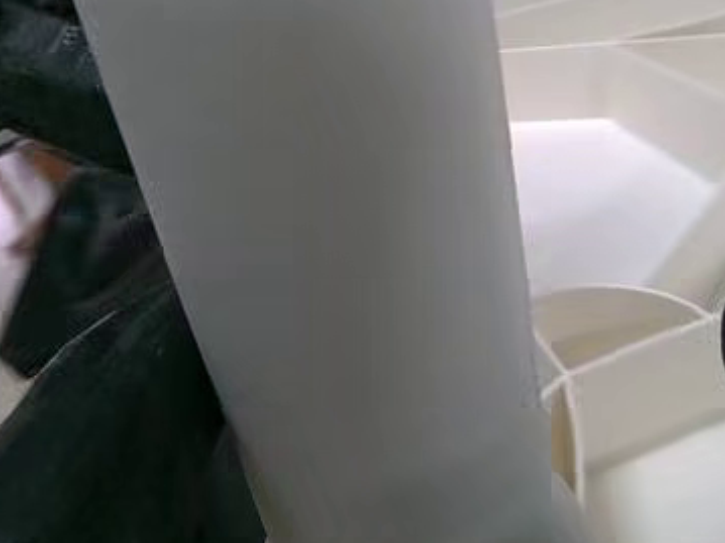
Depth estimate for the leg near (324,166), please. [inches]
The camera is 3in from the leg near (324,166).
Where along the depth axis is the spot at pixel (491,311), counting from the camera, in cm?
About 8cm from the camera.
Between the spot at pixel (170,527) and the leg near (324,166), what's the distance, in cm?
3cm or so.
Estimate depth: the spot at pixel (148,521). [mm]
Somewhere near 70mm.
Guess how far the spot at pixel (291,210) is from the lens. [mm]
68mm.
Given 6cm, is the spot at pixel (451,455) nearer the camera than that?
no
